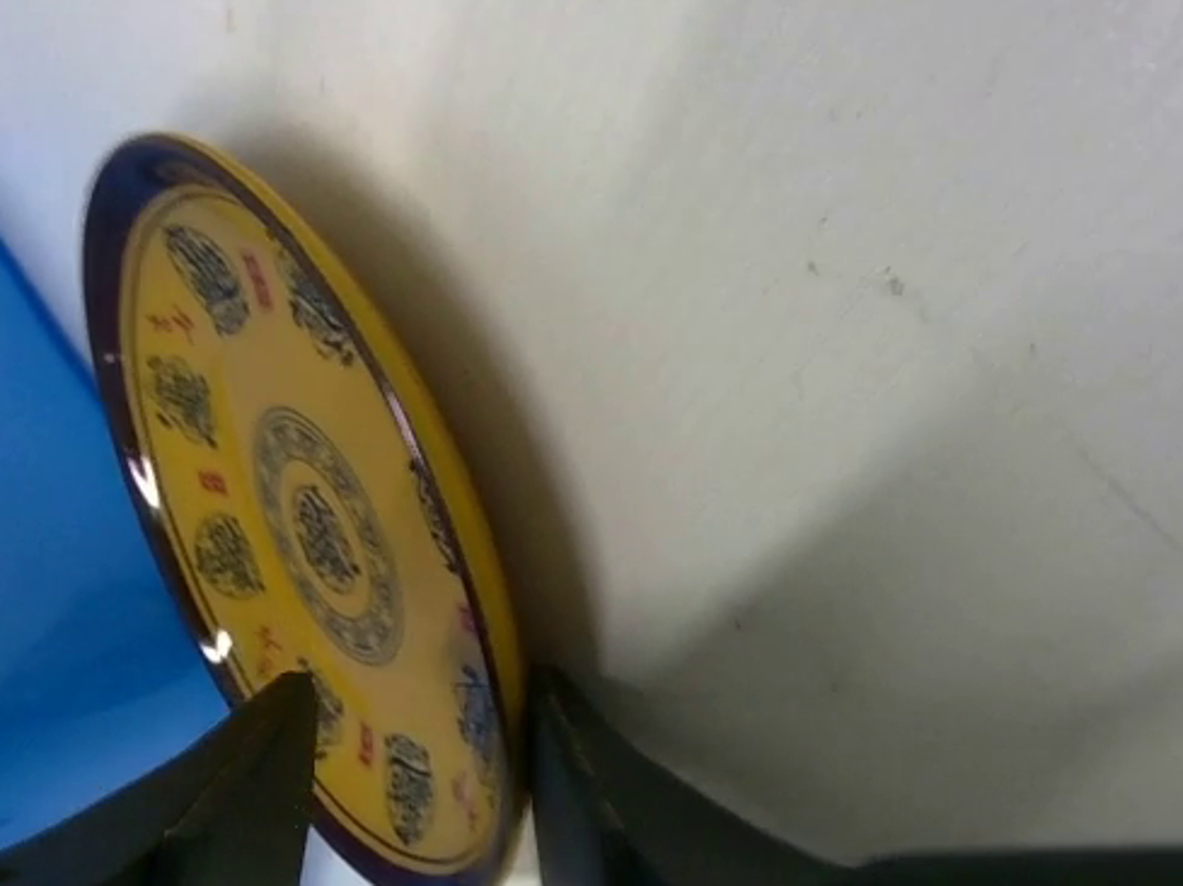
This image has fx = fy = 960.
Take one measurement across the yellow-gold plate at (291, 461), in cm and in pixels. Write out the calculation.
Physical span ~ 13.6 cm
Edge pixels: (129, 141), (492, 885)
Span in the image = sqrt((492 - 129)**2 + (885 - 141)**2) = 828 px
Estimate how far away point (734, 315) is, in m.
0.093
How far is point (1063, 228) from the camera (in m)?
0.067
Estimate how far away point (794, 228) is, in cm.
8.4
